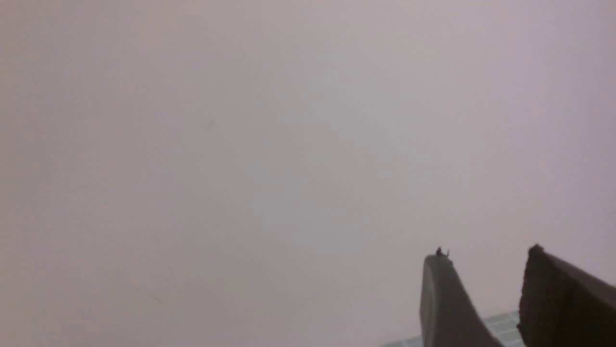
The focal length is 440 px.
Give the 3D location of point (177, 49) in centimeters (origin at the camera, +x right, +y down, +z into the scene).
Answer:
(-18.0, -17.0, 56.6)

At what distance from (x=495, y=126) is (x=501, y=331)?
319mm

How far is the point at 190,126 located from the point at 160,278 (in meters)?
0.219

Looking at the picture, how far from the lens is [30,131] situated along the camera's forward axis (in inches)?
21.79

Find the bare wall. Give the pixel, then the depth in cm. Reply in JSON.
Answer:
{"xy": [240, 145], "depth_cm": 60.3}

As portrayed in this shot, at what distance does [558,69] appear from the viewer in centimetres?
67.3

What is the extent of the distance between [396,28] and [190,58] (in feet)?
0.937

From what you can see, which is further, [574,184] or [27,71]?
[574,184]

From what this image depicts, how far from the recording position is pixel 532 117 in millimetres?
678

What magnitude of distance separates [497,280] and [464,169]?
196 mm

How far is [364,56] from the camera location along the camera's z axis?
614 millimetres

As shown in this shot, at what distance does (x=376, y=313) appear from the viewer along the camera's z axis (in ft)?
2.244

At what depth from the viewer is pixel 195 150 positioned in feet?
1.946

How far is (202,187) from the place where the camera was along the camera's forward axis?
604 mm

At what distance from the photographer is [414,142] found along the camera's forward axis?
0.650 meters

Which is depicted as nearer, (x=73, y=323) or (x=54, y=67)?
(x=54, y=67)

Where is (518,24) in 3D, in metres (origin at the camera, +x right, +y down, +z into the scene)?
(0.298, -0.232, 0.649)

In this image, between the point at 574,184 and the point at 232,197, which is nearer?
the point at 232,197
